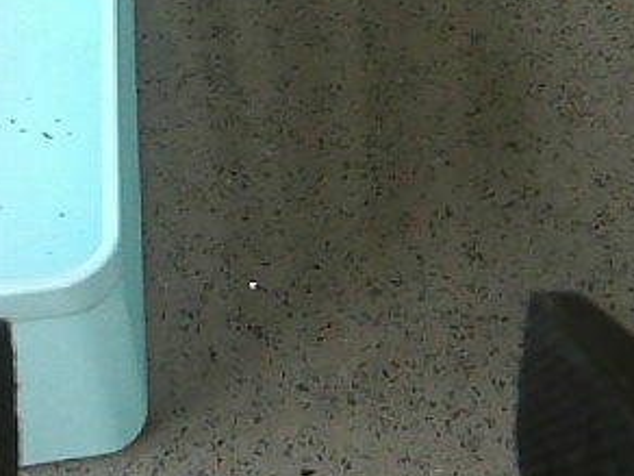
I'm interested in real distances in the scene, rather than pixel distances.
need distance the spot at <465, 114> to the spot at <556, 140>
3.6 cm or so.
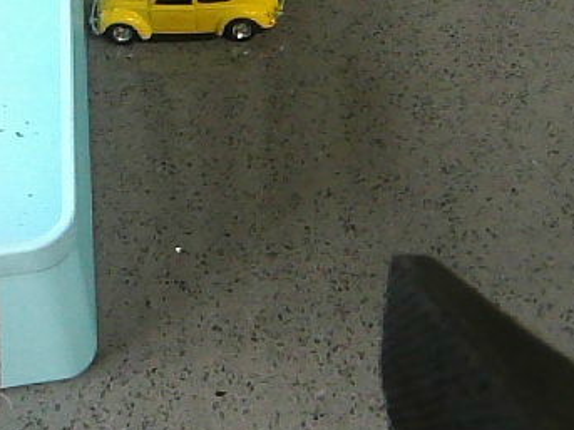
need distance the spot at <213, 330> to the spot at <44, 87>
17.6 cm or so.
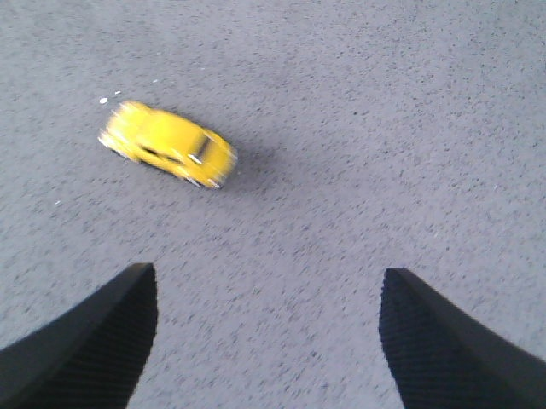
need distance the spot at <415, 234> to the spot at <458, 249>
3.8 cm or so.
